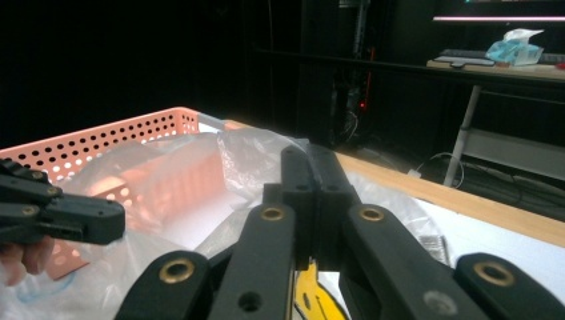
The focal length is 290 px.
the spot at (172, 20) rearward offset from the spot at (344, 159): 1.8ft
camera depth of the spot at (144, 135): 1.7ft
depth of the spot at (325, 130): 6.0ft
